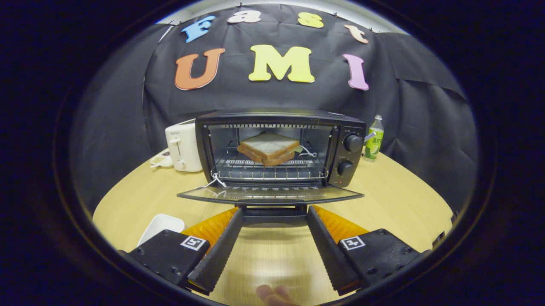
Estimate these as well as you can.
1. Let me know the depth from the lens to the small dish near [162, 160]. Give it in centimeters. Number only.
38.4
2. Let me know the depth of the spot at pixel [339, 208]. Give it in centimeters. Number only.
24.7
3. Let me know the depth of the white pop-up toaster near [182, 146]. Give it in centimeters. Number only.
31.1
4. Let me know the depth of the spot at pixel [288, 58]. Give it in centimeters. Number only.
53.4
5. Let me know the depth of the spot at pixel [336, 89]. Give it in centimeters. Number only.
58.9
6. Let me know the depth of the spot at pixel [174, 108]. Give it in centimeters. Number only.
53.3
